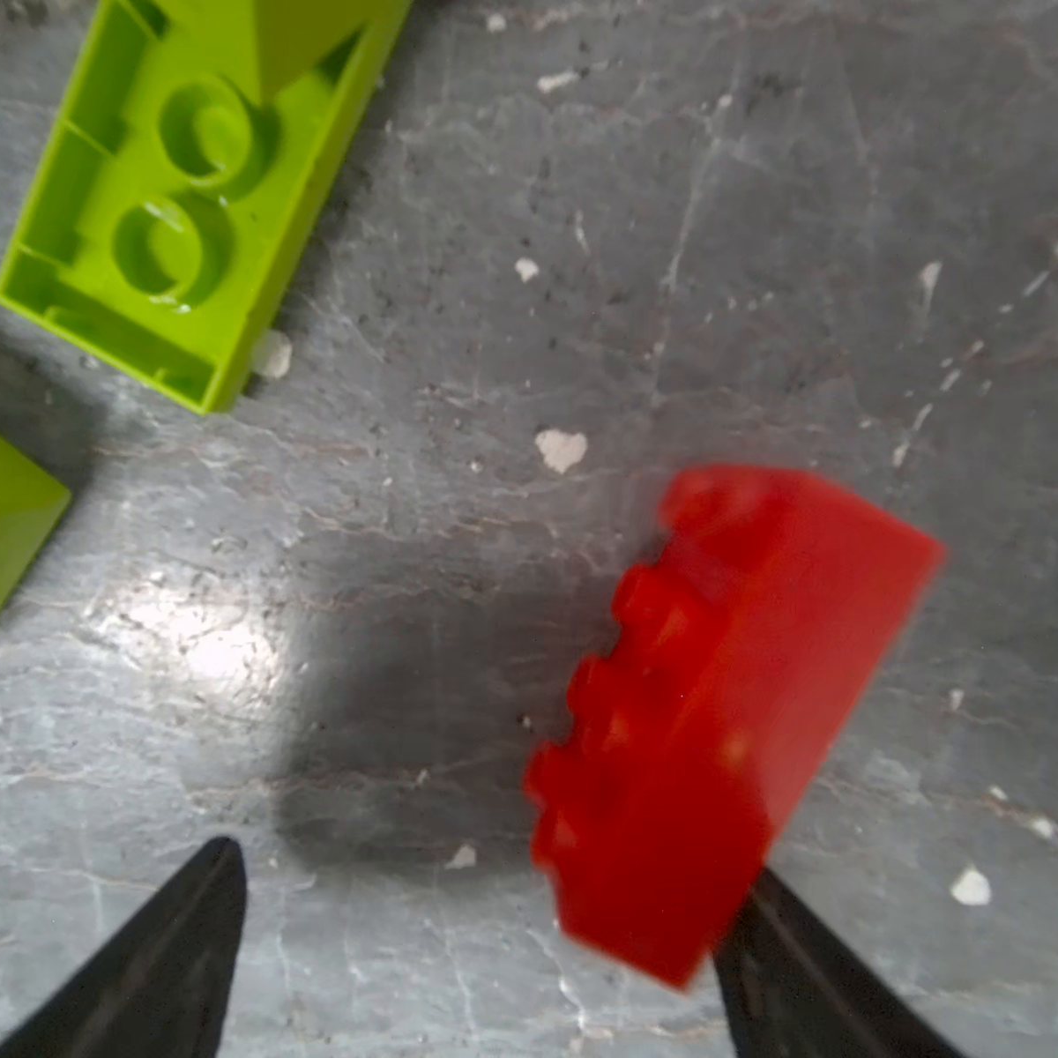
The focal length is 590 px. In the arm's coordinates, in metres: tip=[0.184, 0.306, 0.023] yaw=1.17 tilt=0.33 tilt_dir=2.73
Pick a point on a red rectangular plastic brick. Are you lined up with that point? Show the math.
Red rectangular plastic brick: at (683, 821)
Spot straight below the gripper: (472, 812)
Error right in the image ~ 0.028 m
Error up in the image ~ 0.017 m
Image right, in the arm's axes = (cos(yaw), sin(yaw)) = (cos(1.17), sin(1.17)) = (0.390, 0.921)
Image up, in the arm's axes = (-sin(yaw), cos(yaw)) = (-0.921, 0.390)
Move = error right * image right + error up * image up = 0.028 * (0.390, 0.921) + 0.017 * (-0.921, 0.390) = (-0.005, 0.032) m
Goal = tip + move = (0.184, 0.306) + (-0.005, 0.032) = (0.179, 0.338) m
Distance to move = sqrt((-0.005)**2 + 0.032**2) = 0.032 m
Lined up (within 0.02 m)? 0.032 >= 0.02, so no
